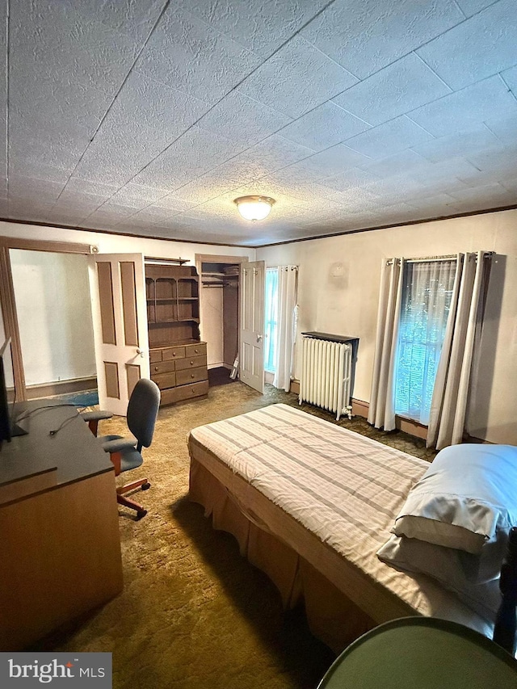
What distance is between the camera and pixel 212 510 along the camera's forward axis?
221cm

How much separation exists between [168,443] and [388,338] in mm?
2748

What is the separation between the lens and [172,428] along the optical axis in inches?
147

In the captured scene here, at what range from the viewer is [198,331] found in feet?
16.4

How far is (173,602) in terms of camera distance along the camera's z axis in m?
1.65

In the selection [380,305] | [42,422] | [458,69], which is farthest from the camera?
[380,305]

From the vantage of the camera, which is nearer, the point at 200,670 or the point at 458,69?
the point at 458,69

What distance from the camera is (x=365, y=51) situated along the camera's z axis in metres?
0.93

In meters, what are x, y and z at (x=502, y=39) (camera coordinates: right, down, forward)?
(0.71, -0.89, 0.89)

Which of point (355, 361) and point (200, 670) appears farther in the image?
point (355, 361)

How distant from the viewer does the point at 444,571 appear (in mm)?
1104

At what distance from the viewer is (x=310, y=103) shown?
3.92ft

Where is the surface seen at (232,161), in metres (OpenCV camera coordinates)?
(-0.15, -1.04, 1.74)

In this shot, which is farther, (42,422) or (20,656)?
(42,422)

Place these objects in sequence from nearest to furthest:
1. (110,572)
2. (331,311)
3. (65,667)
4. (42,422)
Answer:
(65,667), (110,572), (42,422), (331,311)

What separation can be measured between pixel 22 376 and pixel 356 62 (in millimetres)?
4304

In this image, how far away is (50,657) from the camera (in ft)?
4.41

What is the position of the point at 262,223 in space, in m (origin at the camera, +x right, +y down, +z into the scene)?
(0.05, -1.35, 3.38)

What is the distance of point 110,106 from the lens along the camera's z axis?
1223mm

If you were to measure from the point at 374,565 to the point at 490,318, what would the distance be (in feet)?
8.43

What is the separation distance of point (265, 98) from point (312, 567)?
2.04 metres

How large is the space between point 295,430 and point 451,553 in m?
1.32

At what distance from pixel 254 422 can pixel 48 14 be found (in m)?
2.31
